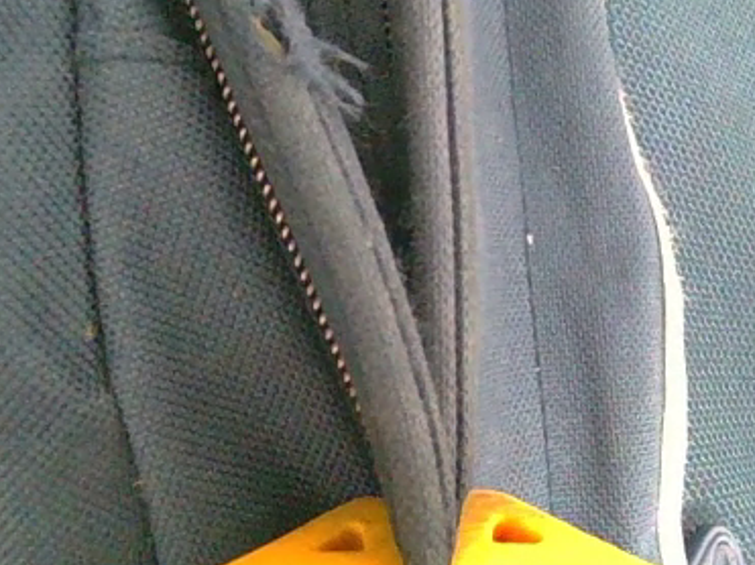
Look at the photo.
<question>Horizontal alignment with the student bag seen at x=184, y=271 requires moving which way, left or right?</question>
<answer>Left!</answer>
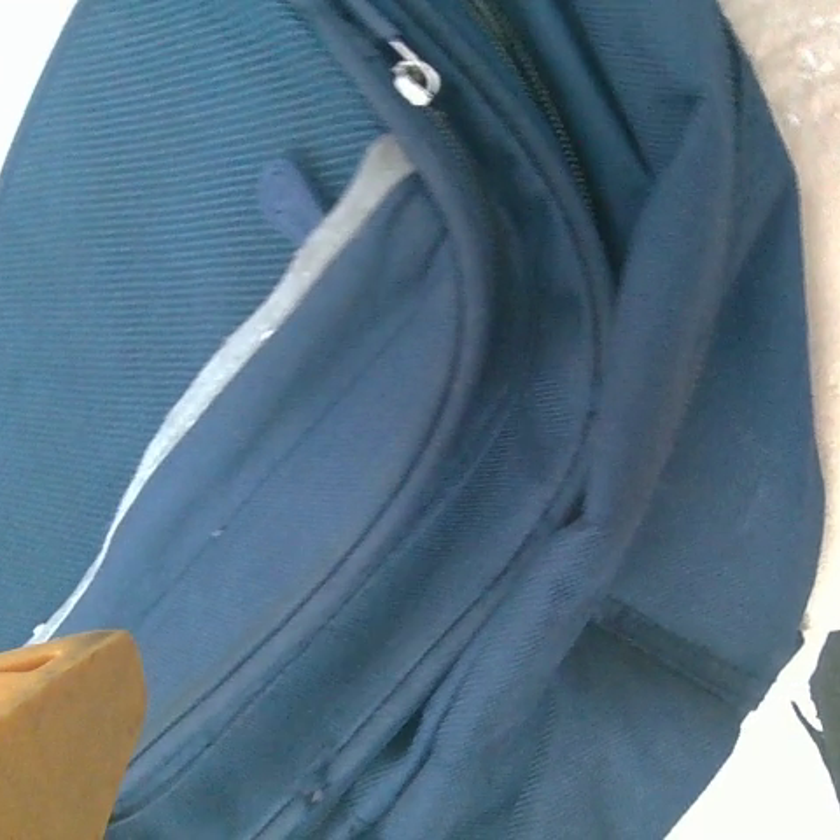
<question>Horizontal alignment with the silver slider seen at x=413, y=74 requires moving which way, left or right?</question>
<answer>Left!</answer>
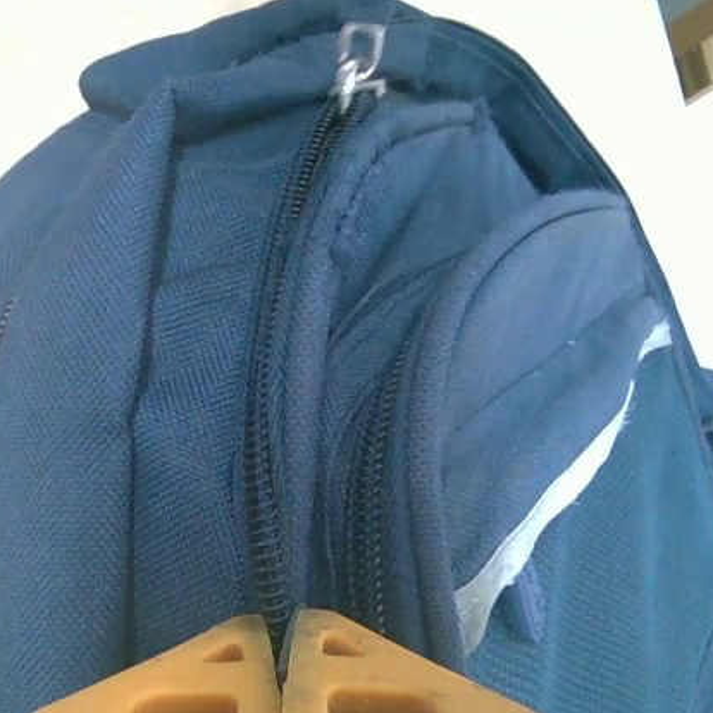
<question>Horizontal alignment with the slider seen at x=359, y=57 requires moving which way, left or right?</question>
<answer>Right!</answer>
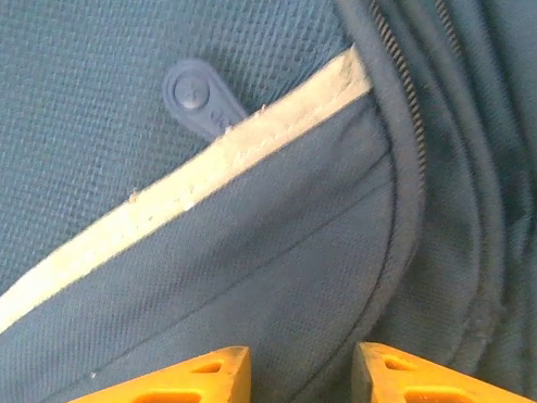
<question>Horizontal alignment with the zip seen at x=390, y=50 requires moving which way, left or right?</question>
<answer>Right!</answer>
